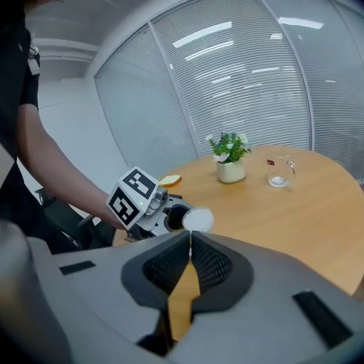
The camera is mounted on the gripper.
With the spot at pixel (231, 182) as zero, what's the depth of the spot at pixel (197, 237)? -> About -10.9 inches
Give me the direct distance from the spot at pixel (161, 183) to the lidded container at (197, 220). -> About 18.1 inches
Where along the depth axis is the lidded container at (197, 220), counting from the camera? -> About 7.2 inches
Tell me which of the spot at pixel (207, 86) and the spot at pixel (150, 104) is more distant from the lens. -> The spot at pixel (150, 104)
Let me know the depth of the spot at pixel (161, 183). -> About 24.2 inches
